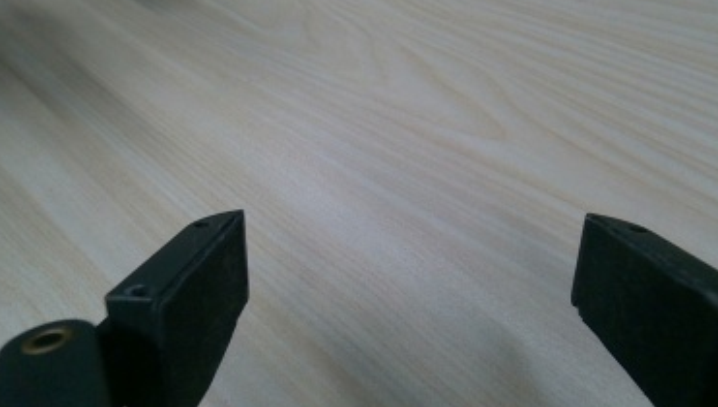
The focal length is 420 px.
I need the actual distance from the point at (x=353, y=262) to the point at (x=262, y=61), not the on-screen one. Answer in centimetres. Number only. 11.0
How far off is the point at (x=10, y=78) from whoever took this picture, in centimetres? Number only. 19.7
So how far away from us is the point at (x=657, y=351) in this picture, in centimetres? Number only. 6.9
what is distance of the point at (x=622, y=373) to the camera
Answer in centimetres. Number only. 11.5
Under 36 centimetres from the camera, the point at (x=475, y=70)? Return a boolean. true
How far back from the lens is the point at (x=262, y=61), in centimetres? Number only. 19.3
